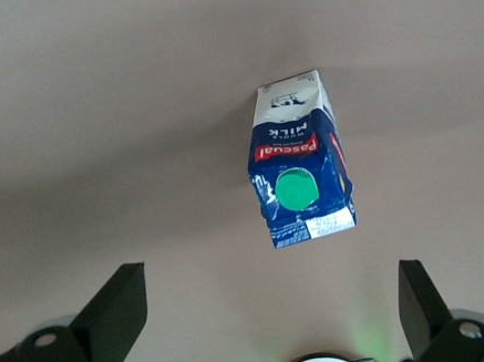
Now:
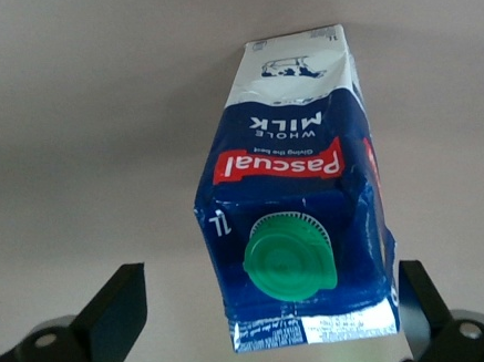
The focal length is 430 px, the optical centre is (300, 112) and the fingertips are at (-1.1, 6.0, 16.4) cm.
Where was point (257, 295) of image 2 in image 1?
[283, 211]
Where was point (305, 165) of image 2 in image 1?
[299, 148]
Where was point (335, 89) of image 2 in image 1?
[312, 109]
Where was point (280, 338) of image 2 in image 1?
[297, 237]
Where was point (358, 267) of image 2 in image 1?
[329, 190]
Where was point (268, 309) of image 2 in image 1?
[289, 220]
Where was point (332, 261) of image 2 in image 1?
[316, 188]
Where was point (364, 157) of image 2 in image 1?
[329, 141]
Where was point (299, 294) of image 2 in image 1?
[302, 205]
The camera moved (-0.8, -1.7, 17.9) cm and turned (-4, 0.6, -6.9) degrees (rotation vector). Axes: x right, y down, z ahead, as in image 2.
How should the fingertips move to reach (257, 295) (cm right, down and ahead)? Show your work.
Same point in image 1: (283, 211)
Lens distortion: small
With the camera's turn undone = (283, 211) rotated by (4, -0.6, 6.9) degrees = (269, 177)
Parallax in y = 177 − 295 = -118 px
Pixels from centre = 177 − 112 = 65 px
Depth = (focal length × move down − pixels from centre × move ahead) ÷ parallax = (430 × (-1.7) − 65 × 17.9) ÷ (-118) = (-731 − 1163.5) ÷ (-118) = -1894.5 ÷ (-118) = 16.1 cm
Right of the camera = (x − centre x) × depth ÷ focal length = (257 − 300) × 16.1 ÷ 430 = -1.6 cm
Down from the camera = (y − centre y) × depth ÷ focal length = (295 − 112) × 16.1 ÷ 430 = 6.9 cm
Offset = (right, down, depth) − fingertips = (-1.6, 6.9, 16.1) − (-1.1, 6.0, 16.4) = (-0.5, 0.9, -0.3) cm
Between the fingers? yes
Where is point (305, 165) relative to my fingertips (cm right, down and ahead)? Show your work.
Same point in image 1: (299, 148)
Lens distortion: small
With the camera's turn undone = (299, 148) rotated by (4, -0.6, 6.9) degrees = (292, 117)
Parallax in y = 117 − 165 = -48 px
Pixels from centre = 117 − 112 = 5 px
Depth = (focal length × move down − pixels from centre × move ahead) ÷ parallax = (430 × (-1.7) − 5 × 17.9) ÷ (-48) = (-731 − 89.5) ÷ (-48) = -820.5 ÷ (-48) = 17.1 cm
Right of the camera = (x − centre x) × depth ÷ focal length = (305 − 300) × 17.1 ÷ 430 = 0.2 cm
Down from the camera = (y − centre y) × depth ÷ focal length = (165 − 112) × 17.1 ÷ 430 = 2.1 cm
Offset = (right, down, depth) − fingertips = (0.2, 2.1, 17.1) − (-1.1, 6.0, 16.4) = (1.3, -3.9, 0.7) cm
Between the fingers? no
